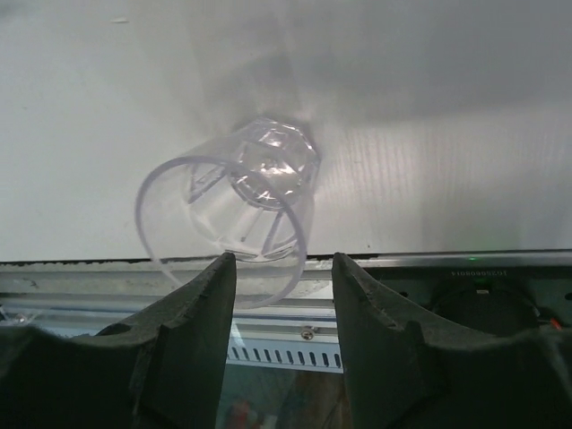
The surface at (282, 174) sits 9.1 in from the camera.
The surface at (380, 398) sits 2.9 in from the camera.
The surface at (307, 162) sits 8.9 in from the camera.
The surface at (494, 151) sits 7.7 in from the camera.
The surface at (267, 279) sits 11.3 in from the camera.
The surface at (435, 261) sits 9.4 in from the camera.
